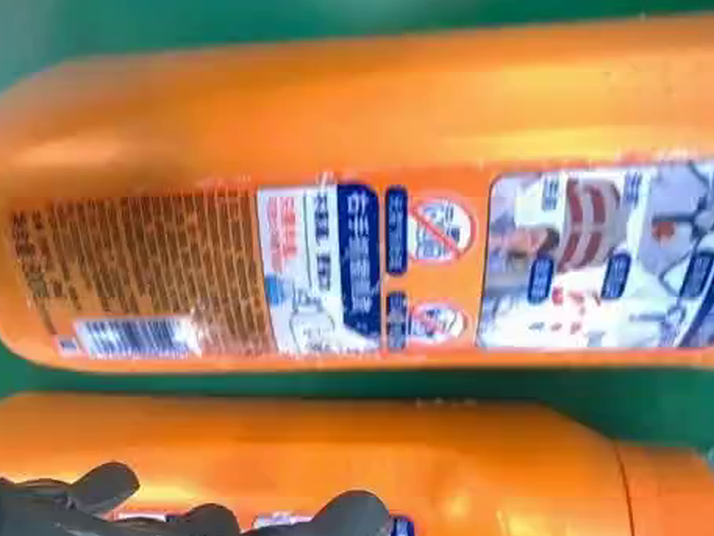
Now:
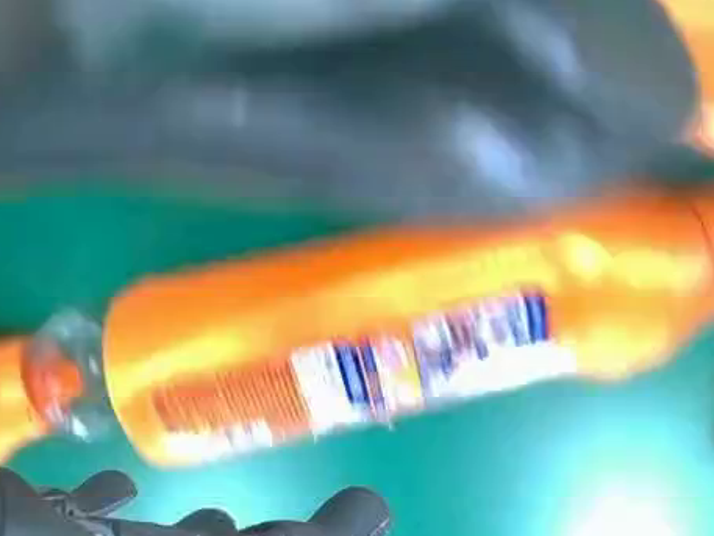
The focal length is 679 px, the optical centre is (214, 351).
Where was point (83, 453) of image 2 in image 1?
out of view
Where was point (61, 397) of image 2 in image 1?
out of view
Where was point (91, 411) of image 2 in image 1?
out of view
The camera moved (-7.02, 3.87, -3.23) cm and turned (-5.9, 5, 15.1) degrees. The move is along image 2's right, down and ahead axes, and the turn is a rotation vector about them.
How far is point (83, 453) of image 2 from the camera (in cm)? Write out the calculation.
In image 1: out of view, so can't triangulate
Depth ≈ 42.3 cm
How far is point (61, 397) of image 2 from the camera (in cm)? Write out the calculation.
In image 1: out of view, so can't triangulate
Depth ≈ 32.5 cm
